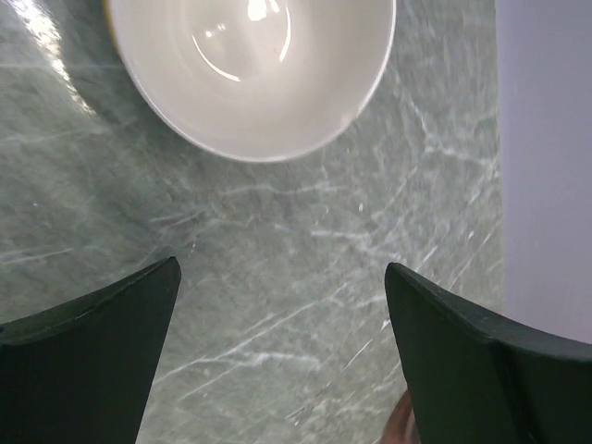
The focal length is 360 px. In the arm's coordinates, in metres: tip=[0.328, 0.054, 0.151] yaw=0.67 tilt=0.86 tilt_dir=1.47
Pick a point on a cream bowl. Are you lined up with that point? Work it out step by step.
Cream bowl: pixel (251, 65)
Where the gripper would land if lowered straight down: (163, 201)
Error right in the picture ≈ 0.033 m
Error up in the picture ≈ 0.085 m
Picture right, in the arm's axes = (cos(yaw), sin(yaw)) = (cos(0.67), sin(0.67)) = (0.784, 0.621)
Picture up, in the arm's axes = (-sin(yaw), cos(yaw)) = (-0.621, 0.784)
Move = error right × picture right + error up × picture up = 0.033 × (0.784, 0.621) + 0.085 × (-0.621, 0.784) = (-0.027, 0.087) m
New position = tip + move = (0.328, 0.054) + (-0.027, 0.087) = (0.301, 0.141) m
Length of the move = √((-0.027)² + 0.087²) = 0.091 m
Lined up (within 0.02 m)? 0.091 ≥ 0.02, so no
